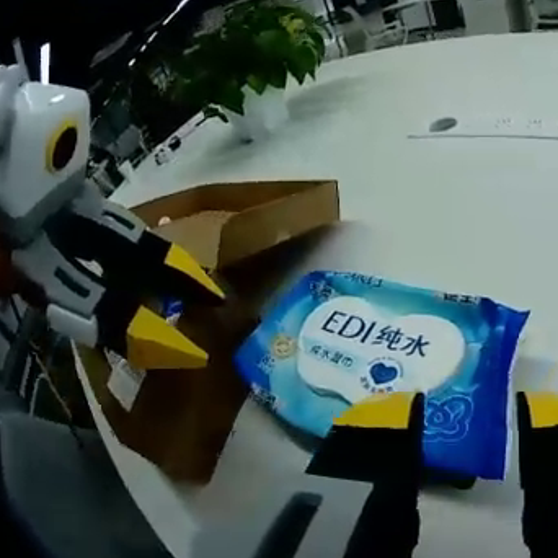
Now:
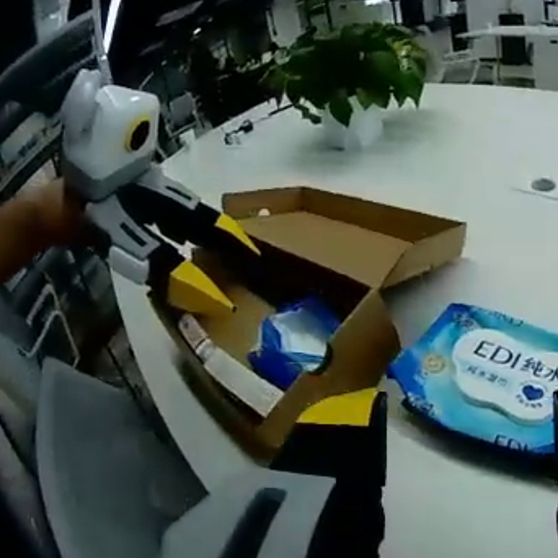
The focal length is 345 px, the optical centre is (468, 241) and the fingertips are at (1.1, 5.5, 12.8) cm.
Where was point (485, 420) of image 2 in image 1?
[325, 411]
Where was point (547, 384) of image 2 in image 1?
[403, 359]
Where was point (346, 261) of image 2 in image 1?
[204, 248]
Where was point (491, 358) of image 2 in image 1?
[340, 332]
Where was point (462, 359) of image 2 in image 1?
[308, 338]
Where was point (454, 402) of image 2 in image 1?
[299, 392]
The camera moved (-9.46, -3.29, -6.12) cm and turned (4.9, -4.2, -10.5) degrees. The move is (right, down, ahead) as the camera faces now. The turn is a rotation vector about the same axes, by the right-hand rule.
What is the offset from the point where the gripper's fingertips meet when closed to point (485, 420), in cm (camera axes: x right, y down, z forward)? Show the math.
In image 1: (325, 411)
Lens distortion: too large to triangulate
Depth ≈ 21.9 cm
Right of the camera ≈ 1.2 cm
Down from the camera ≈ 12.6 cm
Offset = (right, down, depth) − fingertips = (1.2, 12.6, 21.9) − (1.1, 5.5, 12.8) = (0.1, 7.1, 9.1) cm
Would the fingertips close on that exact spot? no
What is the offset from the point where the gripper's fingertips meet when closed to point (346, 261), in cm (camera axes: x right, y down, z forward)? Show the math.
In image 1: (204, 248)
Lens distortion: too large to triangulate
Depth ≈ 31.6 cm
Right of the camera ≈ -11.6 cm
Down from the camera ≈ 1.9 cm
Offset = (right, down, depth) − fingertips = (-11.6, 1.9, 31.6) − (1.1, 5.5, 12.8) = (-12.7, -3.6, 18.8) cm
Would the fingertips close on that exact spot? no
